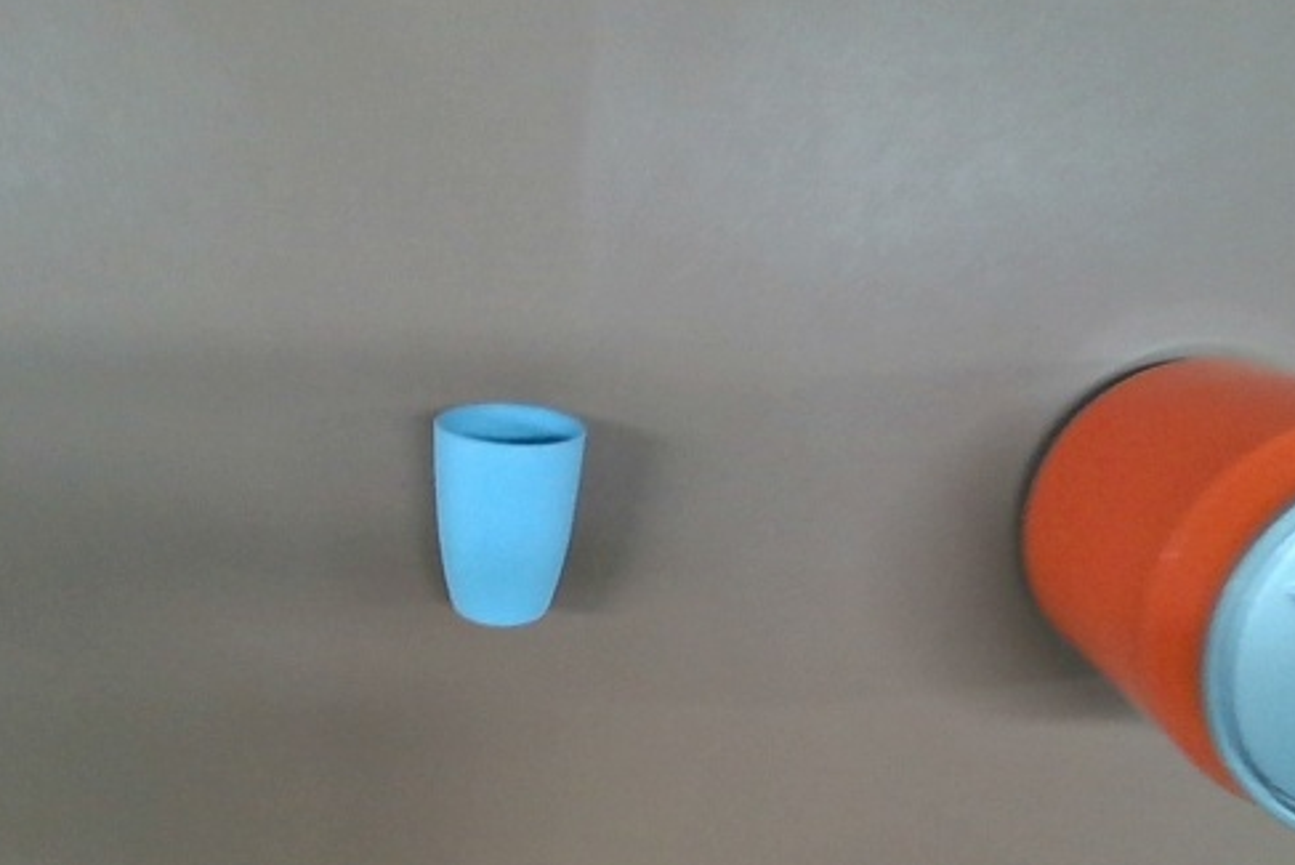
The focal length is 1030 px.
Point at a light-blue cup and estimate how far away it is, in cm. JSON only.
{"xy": [506, 461], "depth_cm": 51.2}
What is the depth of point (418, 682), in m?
0.625
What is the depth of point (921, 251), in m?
0.543
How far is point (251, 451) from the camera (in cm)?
58.8
